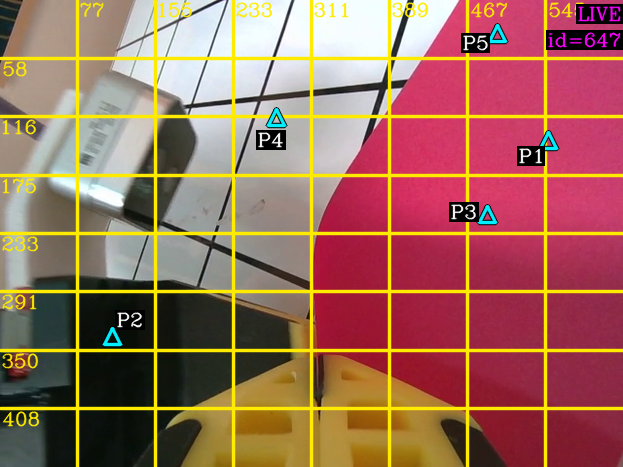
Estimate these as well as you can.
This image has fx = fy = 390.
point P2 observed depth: 102 millimetres
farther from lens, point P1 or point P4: Point P4
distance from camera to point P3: 132 millimetres
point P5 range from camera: 141 millimetres
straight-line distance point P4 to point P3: 145 millimetres
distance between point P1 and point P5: 49 millimetres
